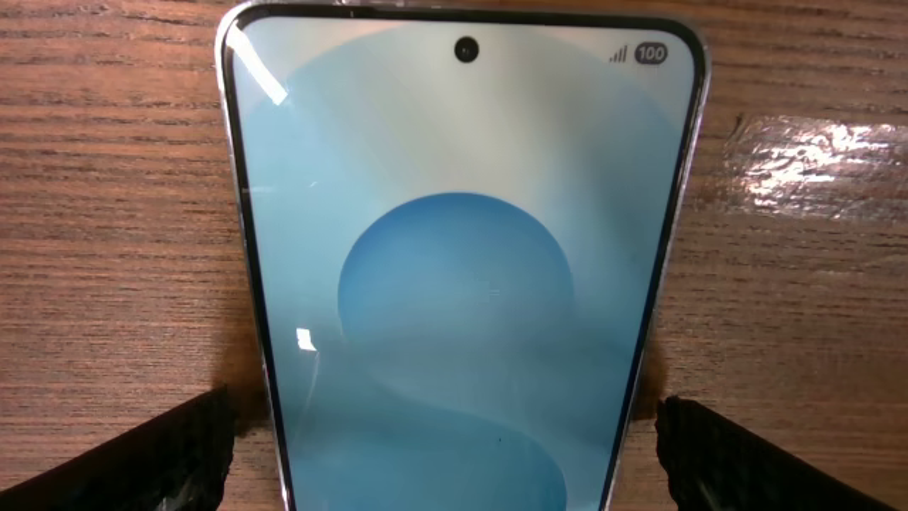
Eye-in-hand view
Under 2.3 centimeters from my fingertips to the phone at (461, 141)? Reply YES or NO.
NO

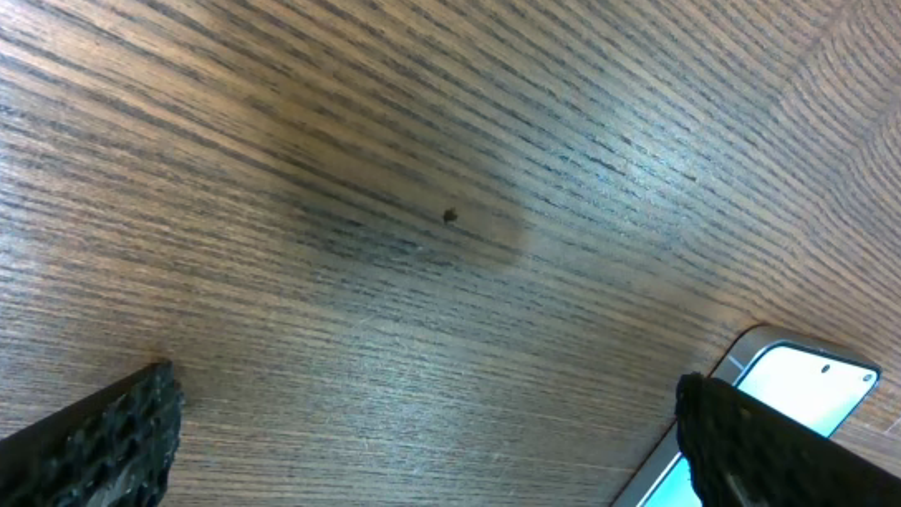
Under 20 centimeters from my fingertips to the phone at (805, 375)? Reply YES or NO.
YES

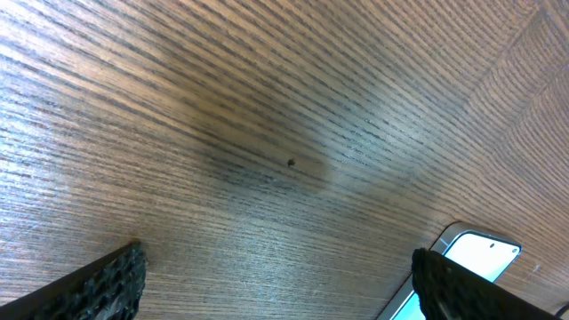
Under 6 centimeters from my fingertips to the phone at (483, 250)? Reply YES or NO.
NO

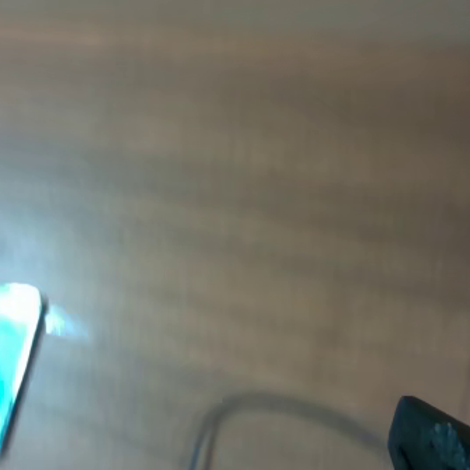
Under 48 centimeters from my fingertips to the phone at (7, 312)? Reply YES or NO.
YES

